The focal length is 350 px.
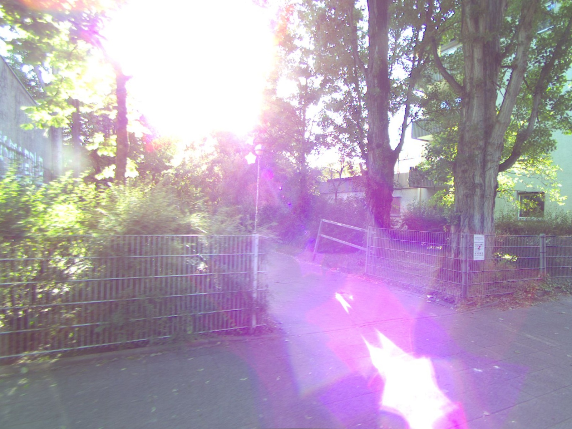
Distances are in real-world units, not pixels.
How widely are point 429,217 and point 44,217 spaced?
1104 centimetres

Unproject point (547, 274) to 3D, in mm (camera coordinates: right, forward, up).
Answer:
(5899, 7711, -1286)

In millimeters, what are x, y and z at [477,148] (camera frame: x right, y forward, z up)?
(4043, 7286, 1342)

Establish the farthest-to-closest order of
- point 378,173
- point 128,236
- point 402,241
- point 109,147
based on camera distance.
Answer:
point 402,241, point 378,173, point 109,147, point 128,236

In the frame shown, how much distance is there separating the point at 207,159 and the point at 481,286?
2503cm

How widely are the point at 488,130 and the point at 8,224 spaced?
7.94 metres

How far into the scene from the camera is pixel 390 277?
732 cm

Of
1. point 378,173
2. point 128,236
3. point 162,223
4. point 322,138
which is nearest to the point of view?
point 128,236

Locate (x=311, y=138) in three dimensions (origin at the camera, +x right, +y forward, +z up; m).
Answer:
(0.91, 12.26, 2.53)

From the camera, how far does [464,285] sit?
6.77 meters

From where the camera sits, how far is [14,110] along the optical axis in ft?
69.0

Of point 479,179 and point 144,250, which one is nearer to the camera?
point 144,250

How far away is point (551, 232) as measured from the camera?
8105 mm

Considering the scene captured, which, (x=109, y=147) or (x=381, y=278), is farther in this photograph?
(x=109, y=147)

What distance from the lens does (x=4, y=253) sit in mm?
3137

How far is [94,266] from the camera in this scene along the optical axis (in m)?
3.74

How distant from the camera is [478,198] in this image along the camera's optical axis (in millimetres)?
7372

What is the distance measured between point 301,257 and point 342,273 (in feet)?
7.63

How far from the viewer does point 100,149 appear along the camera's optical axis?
325 inches

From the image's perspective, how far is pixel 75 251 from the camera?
3754 mm

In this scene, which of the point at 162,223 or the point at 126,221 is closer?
the point at 126,221

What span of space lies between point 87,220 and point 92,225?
407 millimetres

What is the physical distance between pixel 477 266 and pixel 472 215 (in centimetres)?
107
